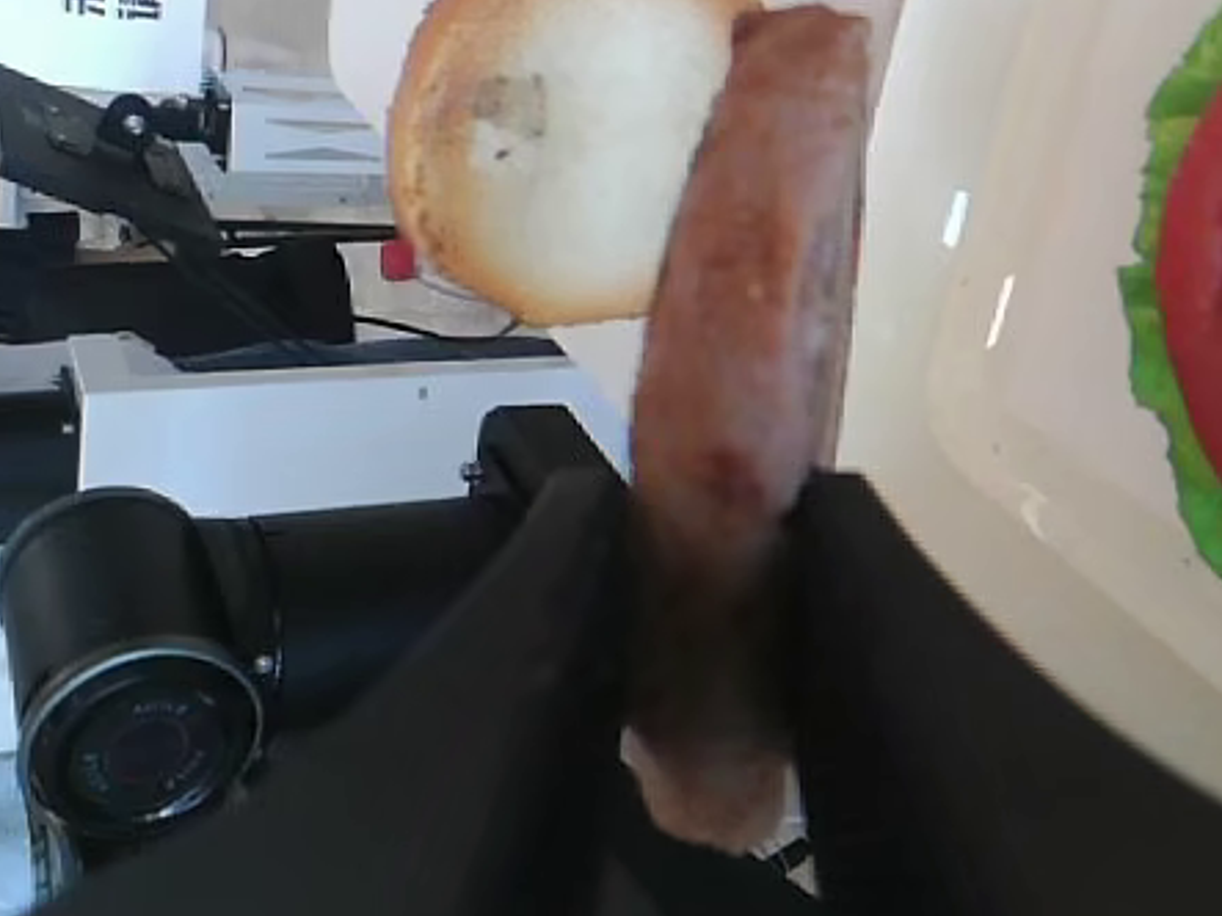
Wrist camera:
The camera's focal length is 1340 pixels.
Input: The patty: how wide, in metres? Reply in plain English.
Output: Around 0.017 m across.
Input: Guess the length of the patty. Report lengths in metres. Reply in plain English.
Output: I make the patty about 0.076 m.
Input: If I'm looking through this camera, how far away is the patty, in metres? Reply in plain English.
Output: Roughly 0.110 m from the viewpoint.
